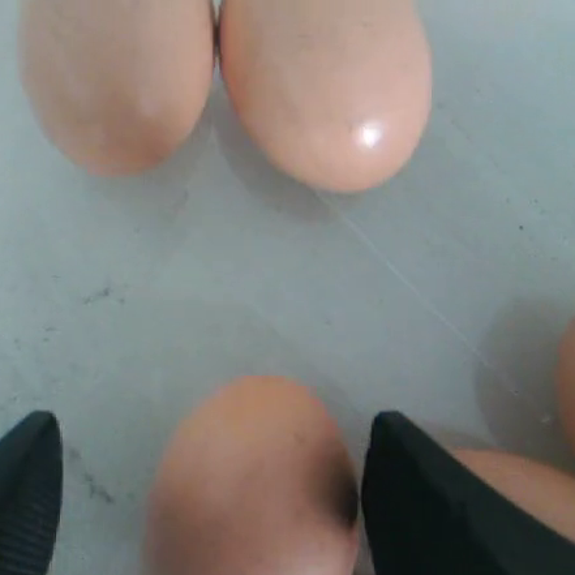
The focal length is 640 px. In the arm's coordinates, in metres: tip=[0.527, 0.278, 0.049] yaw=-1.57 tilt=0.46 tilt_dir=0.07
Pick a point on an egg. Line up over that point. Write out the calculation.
Egg: at (256, 497)
Spot straight below the gripper: (217, 455)
Offset right in the image ≈ 0.007 m
Offset up in the image ≈ -0.004 m
Image right, in the arm's axes = (cos(yaw), sin(yaw)) = (cos(-1.57), sin(-1.57)) = (0.001, -1.000)
Image up, in the arm's axes = (-sin(yaw), cos(yaw)) = (1.000, 0.001)
Move = offset right * image right + offset up * image up = 0.007 * (0.001, -1.000) + (-0.004) * (1.000, 0.001) = (-0.004, -0.007) m
Goal = tip + move = (0.527, 0.278) + (-0.004, -0.007) = (0.523, 0.271) m
Distance to move = sqrt((-0.004)^2 + (-0.007)^2) = 0.008 m
Lined up before the move (within 0.02 m)? 0.008 < 0.02, so yes
